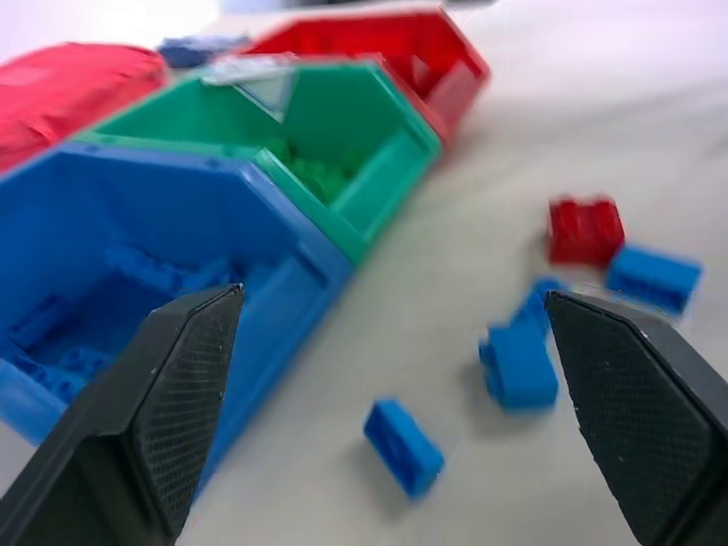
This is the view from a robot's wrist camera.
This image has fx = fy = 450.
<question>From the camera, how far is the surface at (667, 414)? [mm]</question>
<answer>63 mm or so.</answer>
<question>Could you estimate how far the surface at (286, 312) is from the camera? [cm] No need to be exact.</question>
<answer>The surface at (286, 312) sits about 19 cm away.</answer>
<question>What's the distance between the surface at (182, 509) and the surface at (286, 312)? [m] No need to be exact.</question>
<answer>0.12 m</answer>
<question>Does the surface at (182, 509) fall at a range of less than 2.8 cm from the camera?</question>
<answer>no</answer>
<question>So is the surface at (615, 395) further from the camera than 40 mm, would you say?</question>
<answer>yes</answer>
